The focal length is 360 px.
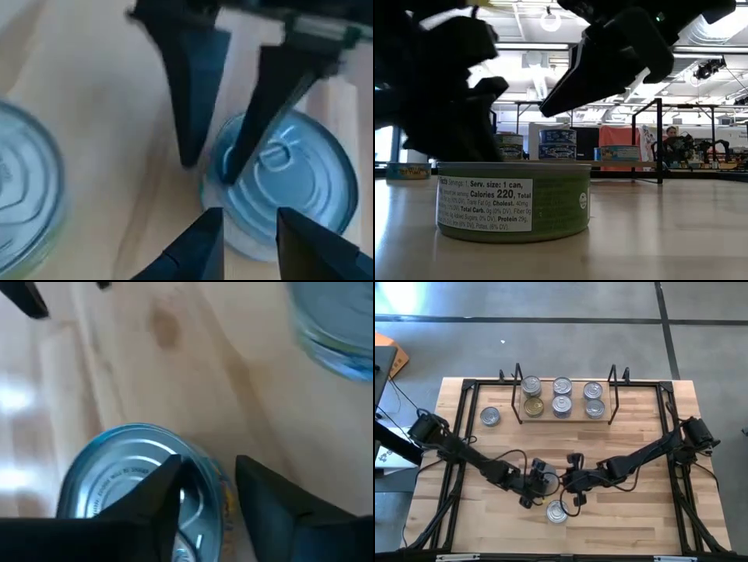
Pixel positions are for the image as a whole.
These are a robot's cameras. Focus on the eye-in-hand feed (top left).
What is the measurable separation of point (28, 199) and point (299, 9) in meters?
0.135

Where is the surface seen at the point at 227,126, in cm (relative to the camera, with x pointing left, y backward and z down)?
(-2.4, -20.6, -0.7)

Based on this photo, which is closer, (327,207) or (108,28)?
(327,207)

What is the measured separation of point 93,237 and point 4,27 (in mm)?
139

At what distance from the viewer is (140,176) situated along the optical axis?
0.653 ft

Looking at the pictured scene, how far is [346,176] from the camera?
206mm

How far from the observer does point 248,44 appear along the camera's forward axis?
270mm

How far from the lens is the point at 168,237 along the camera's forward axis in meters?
0.186

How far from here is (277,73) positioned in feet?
0.479

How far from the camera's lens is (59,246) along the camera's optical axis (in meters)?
0.173

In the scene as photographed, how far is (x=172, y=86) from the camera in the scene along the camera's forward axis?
181 millimetres

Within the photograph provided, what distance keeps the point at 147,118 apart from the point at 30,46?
0.081 m

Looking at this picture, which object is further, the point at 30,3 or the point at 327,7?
the point at 30,3

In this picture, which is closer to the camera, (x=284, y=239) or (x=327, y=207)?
(x=284, y=239)

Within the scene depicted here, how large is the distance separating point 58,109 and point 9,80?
0.031m

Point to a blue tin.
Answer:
(286, 183)

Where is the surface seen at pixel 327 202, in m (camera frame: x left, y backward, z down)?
(-0.080, -0.194, 0.036)

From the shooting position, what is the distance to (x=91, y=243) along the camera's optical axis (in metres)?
0.177
